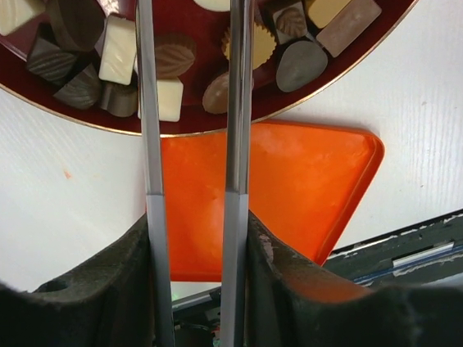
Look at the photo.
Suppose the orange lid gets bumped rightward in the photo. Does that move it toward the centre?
No
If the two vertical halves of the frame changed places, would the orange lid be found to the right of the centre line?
No
